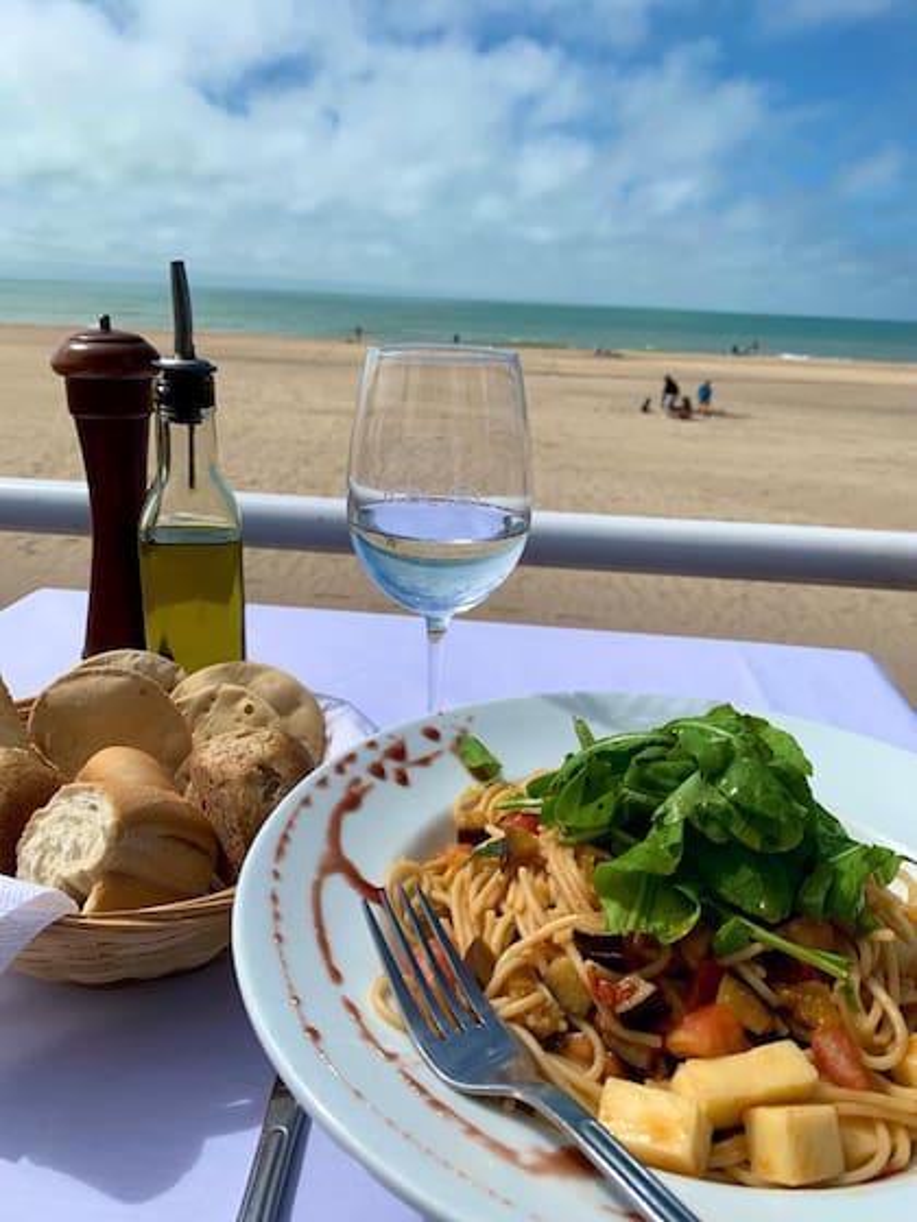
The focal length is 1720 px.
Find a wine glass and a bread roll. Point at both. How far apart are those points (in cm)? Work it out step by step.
Wine glass: pixel (439, 478), depth ≈ 97.8 cm
Bread roll: pixel (118, 836), depth ≈ 78.4 cm
Gap across the image ≈ 22.9 cm
Depth gap = 97.8 − 78.4 = 19.4 cm
Straight-line distance = √(gap across the image² + depth gap²) = √(22.9² + 19.4²) = 30.0 cm
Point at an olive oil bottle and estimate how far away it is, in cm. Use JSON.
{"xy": [191, 516], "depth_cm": 107.9}
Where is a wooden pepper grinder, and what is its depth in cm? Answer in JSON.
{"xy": [112, 472], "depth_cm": 112.2}
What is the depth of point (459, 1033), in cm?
73.3
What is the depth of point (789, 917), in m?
0.81
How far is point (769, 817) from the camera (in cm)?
78.8
